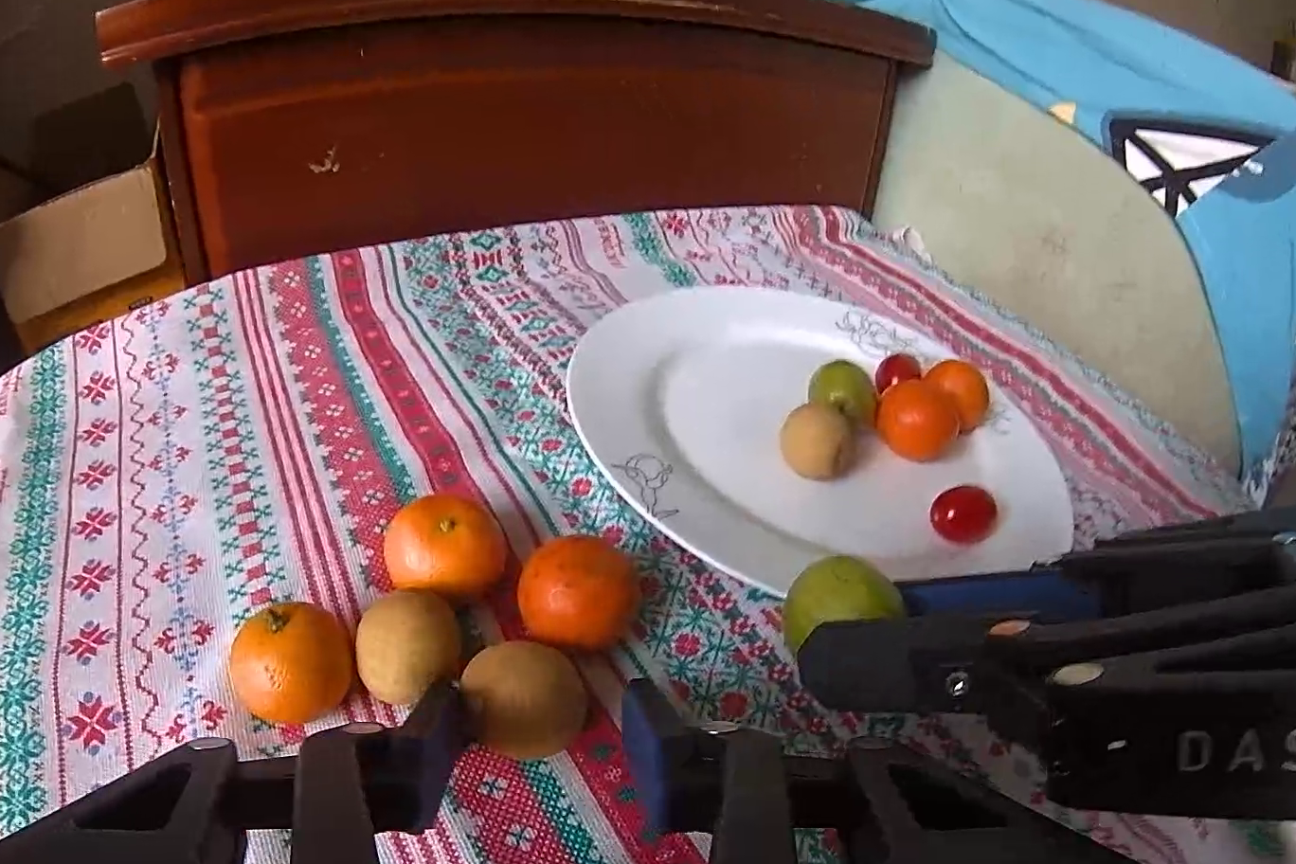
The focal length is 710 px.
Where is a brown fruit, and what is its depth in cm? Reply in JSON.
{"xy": [525, 698], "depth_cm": 15.2}
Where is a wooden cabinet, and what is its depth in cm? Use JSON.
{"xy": [528, 129], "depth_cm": 31.7}
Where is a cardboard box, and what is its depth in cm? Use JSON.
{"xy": [81, 234], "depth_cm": 34.7}
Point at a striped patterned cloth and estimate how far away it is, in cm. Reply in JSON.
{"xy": [166, 491], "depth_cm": 22.7}
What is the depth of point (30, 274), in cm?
34.2
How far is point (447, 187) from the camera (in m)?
0.322
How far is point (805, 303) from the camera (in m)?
0.318
